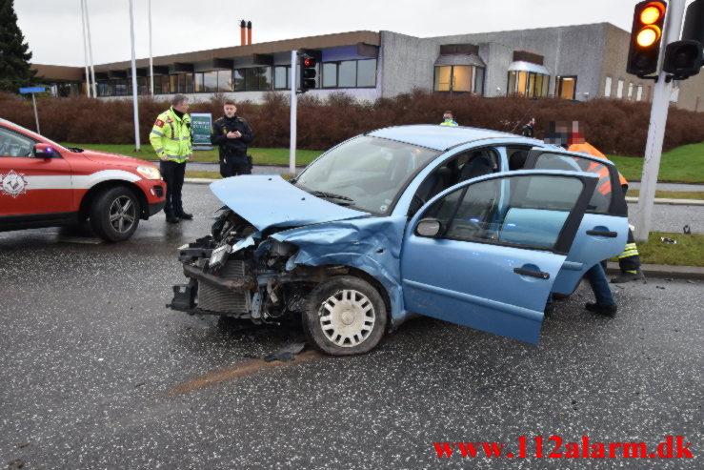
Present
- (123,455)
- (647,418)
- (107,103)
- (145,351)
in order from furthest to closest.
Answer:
1. (107,103)
2. (145,351)
3. (647,418)
4. (123,455)

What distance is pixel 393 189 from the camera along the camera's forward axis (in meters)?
4.13

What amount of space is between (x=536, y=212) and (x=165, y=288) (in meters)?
3.60

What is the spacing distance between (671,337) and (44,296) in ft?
18.5

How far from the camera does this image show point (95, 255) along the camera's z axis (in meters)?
6.57

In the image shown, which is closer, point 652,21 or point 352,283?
point 352,283

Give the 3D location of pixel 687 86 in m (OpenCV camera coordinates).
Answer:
(39.56, -17.53, 62.78)

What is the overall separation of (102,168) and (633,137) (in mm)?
24734

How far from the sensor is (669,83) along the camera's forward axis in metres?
6.95

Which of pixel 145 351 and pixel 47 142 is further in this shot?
pixel 47 142

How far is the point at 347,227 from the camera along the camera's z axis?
3.67 m

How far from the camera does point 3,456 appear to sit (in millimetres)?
2652

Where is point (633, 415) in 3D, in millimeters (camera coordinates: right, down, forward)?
(1720, 1098, 3246)

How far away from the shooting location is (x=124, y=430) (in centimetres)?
290

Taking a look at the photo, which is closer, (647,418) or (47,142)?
(647,418)

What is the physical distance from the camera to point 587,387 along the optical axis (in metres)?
3.58

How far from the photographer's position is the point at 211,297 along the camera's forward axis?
3.88 metres

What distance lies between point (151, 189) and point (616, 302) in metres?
6.00

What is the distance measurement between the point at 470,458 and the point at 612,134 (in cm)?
2600

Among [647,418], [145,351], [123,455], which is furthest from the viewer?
[145,351]

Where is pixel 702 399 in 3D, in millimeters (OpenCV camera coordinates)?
(2276, 1070, 3455)

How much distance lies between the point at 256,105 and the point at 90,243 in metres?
23.2

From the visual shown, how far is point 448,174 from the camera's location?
446cm
